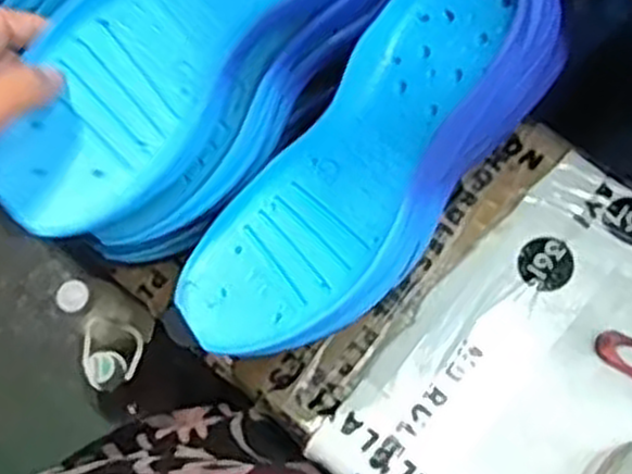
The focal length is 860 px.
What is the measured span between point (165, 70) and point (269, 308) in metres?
0.131

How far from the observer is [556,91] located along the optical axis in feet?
1.985

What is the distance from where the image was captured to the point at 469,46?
418mm

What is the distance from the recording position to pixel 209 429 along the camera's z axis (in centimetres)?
56.8

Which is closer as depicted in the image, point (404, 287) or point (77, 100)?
point (77, 100)

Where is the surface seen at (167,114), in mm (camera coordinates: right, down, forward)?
(-74, -61, 427)

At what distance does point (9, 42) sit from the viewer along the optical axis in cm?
43.8

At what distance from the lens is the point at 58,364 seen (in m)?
1.209

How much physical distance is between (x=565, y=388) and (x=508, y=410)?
0.035 m

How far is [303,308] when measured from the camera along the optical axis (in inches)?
17.19

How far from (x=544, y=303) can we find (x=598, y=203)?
7.1cm

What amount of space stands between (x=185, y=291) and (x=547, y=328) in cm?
21.0

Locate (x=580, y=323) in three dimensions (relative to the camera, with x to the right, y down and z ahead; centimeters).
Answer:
(15.3, 5.0, 50.2)

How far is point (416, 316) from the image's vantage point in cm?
51.0

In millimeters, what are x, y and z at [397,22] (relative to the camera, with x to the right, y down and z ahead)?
(41, -108, 432)

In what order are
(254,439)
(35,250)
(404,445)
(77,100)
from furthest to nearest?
(35,250) → (254,439) → (404,445) → (77,100)

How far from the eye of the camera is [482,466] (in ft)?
1.578

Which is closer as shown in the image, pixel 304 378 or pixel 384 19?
pixel 384 19

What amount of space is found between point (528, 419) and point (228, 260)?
0.625 feet

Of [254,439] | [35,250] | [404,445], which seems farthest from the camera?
[35,250]

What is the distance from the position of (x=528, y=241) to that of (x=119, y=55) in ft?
0.850

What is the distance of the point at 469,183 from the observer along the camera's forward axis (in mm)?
537
